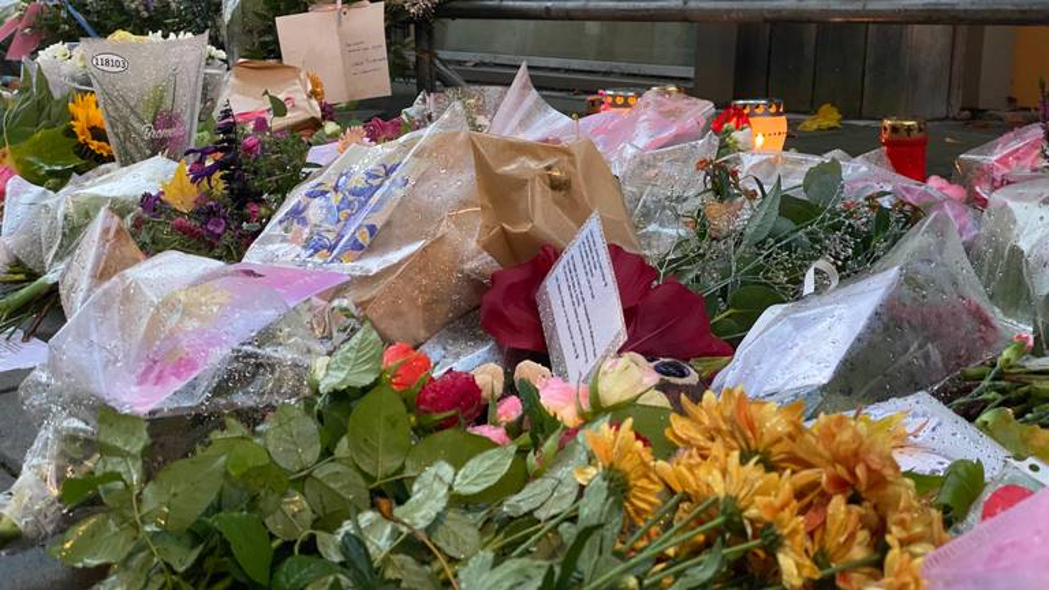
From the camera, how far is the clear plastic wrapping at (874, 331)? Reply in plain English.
Its depth is about 6 ft.
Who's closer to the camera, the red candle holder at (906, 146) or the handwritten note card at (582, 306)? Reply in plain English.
The handwritten note card is nearer.
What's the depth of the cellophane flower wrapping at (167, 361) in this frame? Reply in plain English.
Around 6 ft.
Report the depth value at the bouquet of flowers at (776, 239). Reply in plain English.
Around 8 ft.
